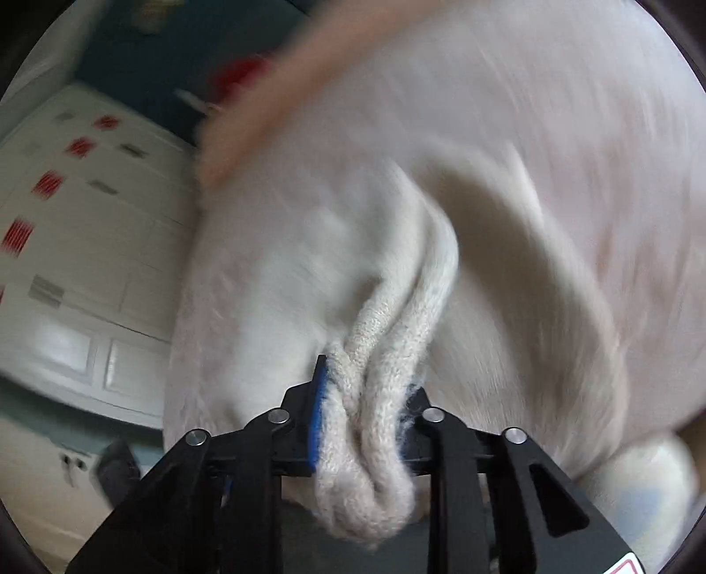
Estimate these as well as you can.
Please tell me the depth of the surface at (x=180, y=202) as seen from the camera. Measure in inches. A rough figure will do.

59in

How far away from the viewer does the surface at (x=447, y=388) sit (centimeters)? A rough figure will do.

16cm

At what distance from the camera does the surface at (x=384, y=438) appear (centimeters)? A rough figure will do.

8cm

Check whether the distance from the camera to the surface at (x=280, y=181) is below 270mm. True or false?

false

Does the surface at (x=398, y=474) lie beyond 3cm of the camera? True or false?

true

